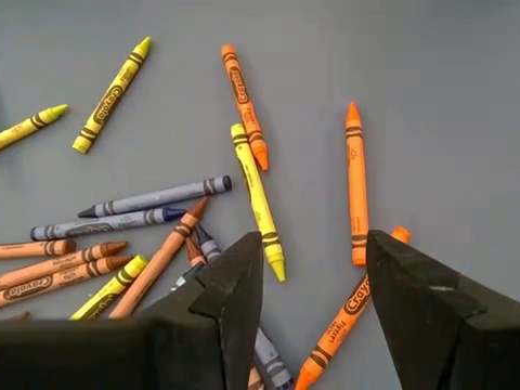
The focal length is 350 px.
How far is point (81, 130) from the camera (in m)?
0.228
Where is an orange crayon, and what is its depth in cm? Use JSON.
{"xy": [244, 103], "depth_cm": 20.8}
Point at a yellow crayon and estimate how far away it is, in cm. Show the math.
Pixel: (244, 153)
Endpoints: (235, 123), (282, 280)
Size in the image = sqrt((282 - 235)^2 + (280 - 123)^2) = 164 px
Real size: about 9.2 cm
Distance from the camera = focal length * real size / size in the image = 350 * 9.2 / 164 = 19.6 cm
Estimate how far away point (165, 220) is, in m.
0.195
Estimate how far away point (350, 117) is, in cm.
19.5
